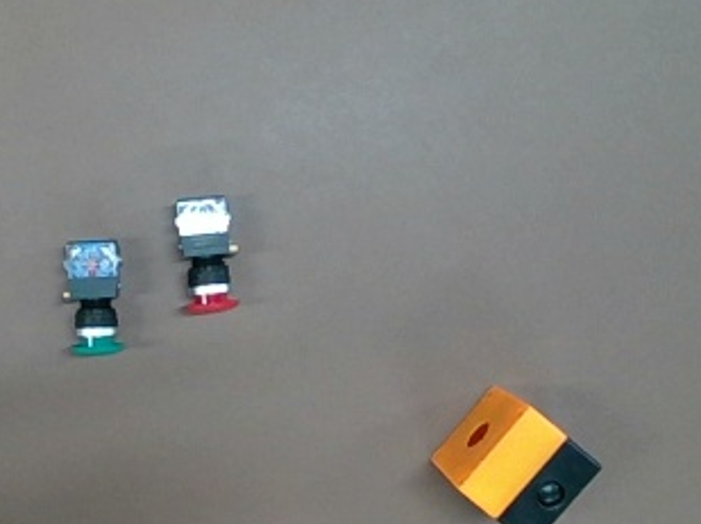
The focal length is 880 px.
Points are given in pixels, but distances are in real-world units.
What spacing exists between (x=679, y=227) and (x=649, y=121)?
79 mm

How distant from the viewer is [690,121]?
0.666 m

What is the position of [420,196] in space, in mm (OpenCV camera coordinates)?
(47, -45, 640)

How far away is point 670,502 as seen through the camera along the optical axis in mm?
683

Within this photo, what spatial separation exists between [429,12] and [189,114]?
0.586 ft

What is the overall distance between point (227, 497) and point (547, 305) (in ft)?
0.888

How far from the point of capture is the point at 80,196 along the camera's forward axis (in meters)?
0.603

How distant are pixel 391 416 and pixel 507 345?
97 mm

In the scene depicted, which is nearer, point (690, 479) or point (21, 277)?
point (21, 277)

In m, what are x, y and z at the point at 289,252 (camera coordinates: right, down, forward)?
(-0.045, -0.006, 0.628)

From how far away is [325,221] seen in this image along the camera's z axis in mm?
631

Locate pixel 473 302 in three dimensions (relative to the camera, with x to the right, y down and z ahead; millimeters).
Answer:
(85, 30, 651)

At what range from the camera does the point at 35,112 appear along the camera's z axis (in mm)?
594

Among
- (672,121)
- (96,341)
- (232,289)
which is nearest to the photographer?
(96,341)

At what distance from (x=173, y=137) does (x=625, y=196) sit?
32.1 cm

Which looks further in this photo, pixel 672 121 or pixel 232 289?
pixel 672 121

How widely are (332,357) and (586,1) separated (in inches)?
11.83

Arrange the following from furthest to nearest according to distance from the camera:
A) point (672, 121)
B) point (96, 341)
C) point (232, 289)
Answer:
1. point (672, 121)
2. point (232, 289)
3. point (96, 341)

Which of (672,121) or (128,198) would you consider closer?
(128,198)

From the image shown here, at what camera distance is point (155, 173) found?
2.002 ft

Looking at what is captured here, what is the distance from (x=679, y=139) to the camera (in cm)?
66.5

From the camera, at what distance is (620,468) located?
676 mm

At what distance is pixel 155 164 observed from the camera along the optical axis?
2.000 feet
